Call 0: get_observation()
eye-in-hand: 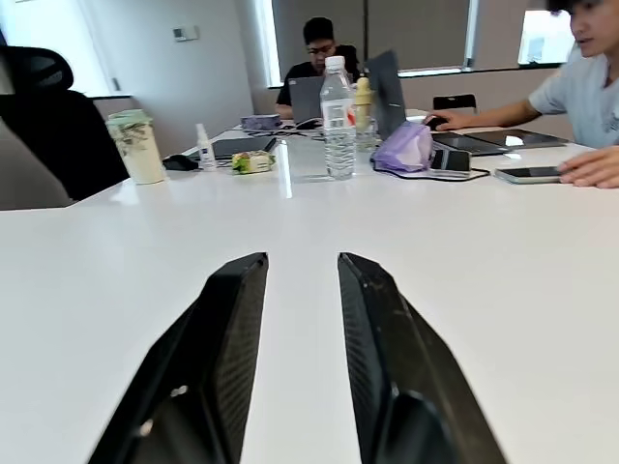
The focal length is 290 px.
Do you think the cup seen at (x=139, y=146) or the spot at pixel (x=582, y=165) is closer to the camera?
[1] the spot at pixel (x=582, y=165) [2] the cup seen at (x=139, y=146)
[1]
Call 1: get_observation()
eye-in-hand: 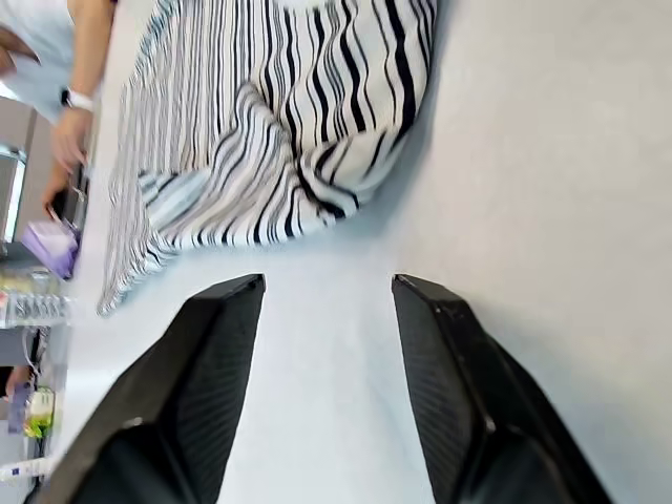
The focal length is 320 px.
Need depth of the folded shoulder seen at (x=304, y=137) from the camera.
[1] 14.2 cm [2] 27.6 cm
[1]
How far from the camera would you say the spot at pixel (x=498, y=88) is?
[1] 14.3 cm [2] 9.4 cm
[2]
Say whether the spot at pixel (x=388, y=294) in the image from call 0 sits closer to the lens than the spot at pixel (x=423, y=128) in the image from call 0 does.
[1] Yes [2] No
[1]
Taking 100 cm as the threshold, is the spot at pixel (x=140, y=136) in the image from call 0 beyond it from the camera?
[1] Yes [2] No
[2]
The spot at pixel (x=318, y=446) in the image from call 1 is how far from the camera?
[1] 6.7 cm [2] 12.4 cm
[2]
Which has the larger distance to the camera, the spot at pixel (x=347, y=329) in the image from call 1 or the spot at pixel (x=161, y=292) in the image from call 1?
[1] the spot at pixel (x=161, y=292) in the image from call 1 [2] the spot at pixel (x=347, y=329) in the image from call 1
[1]
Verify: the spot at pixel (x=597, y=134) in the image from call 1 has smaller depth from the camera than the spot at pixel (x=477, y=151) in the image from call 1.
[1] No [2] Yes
[2]
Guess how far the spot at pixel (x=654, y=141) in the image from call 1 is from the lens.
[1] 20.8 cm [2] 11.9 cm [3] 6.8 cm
[3]
